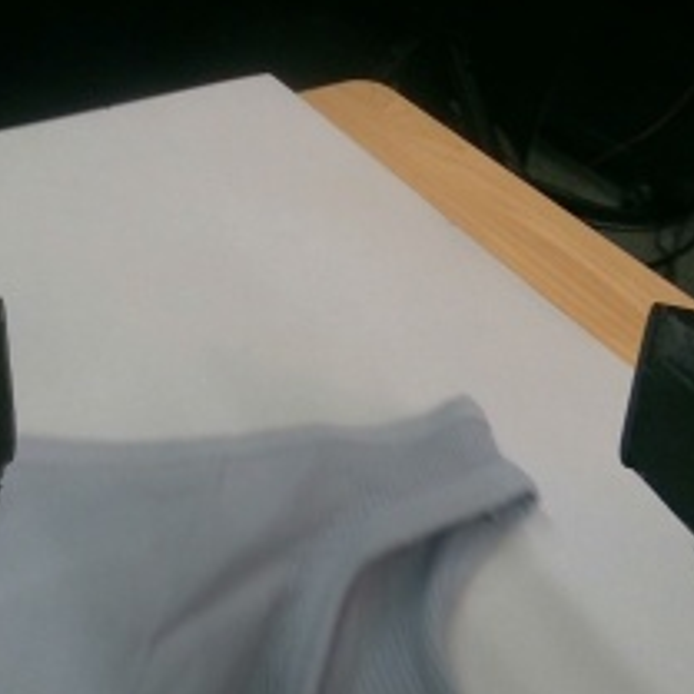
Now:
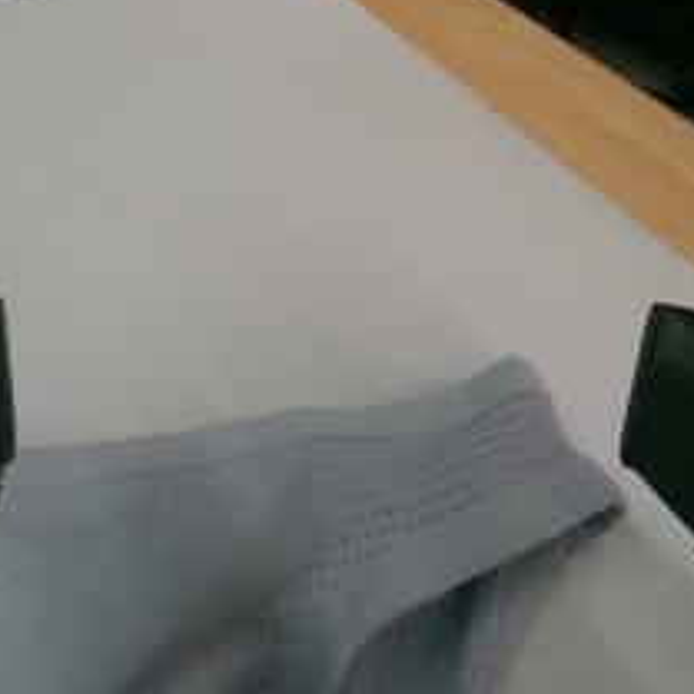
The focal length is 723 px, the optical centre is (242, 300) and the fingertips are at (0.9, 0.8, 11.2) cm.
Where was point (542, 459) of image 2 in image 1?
[482, 462]
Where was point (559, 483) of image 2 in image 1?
[493, 476]
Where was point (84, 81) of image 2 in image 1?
[133, 188]
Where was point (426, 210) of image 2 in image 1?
[398, 295]
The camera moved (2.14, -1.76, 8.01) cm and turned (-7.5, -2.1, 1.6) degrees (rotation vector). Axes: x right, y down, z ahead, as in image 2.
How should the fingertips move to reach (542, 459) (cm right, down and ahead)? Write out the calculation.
Match in image 1: (482, 462)
Lens distortion: small
Without the rotation = (482, 462) rotated by (7.5, 2.1, -1.6) degrees = (510, 359)
Parallax in y = 359 − 459 = -100 px
Pixels from centre = 359 − 300 = 59 px
Depth = (focal length × move down − pixels from centre × move ahead) ÷ parallax = (723 × (-1.76) − 59 × 8.01) ÷ (-100) = (-1272.48 − 472.59) ÷ (-100) = -1745.07 ÷ (-100) = 17.5 cm
Right of the camera = (x − centre x) × depth ÷ focal length = (542 − 242) × 17.5 ÷ 723 = 7.3 cm
Down from the camera = (y − centre y) × depth ÷ focal length = (459 − 300) × 17.5 ÷ 723 = 3.8 cm
Offset = (right, down, depth) − fingertips = (7.3, 3.8, 17.5) − (0.9, 0.8, 11.2) = (6.4, 3.0, 6.3) cm
Between the fingers? no
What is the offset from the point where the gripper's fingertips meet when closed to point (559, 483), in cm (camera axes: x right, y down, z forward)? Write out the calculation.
Match in image 1: (493, 476)
Lens distortion: small
Without the rotation = (493, 476) rotated by (7.5, 2.1, -1.6) degrees = (521, 373)
Parallax in y = 373 − 483 = -110 px
Pixels from centre = 373 − 300 = 73 px
Depth = (focal length × move down − pixels from centre × move ahead) ÷ parallax = (723 × (-1.76) − 73 × 8.01) ÷ (-110) = (-1272.48 − 584.73) ÷ (-110) = -1857.21 ÷ (-110) = 16.9 cm
Right of the camera = (x − centre x) × depth ÷ focal length = (559 − 242) × 16.9 ÷ 723 = 7.4 cm
Down from the camera = (y − centre y) × depth ÷ focal length = (483 − 300) × 16.9 ÷ 723 = 4.3 cm
Offset = (right, down, depth) − fingertips = (7.4, 4.3, 16.9) − (0.9, 0.8, 11.2) = (6.5, 3.5, 5.7) cm
Between the fingers? no
